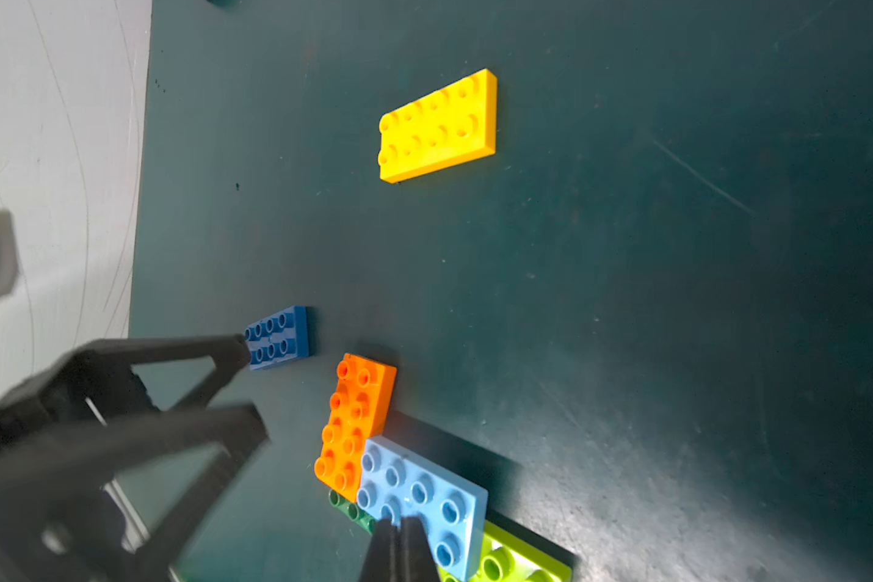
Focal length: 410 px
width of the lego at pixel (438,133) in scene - 3.6 cm.
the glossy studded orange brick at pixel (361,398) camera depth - 20.8 cm.
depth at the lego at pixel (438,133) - 19.5 cm.
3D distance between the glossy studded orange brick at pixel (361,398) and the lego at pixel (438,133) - 12.6 cm.
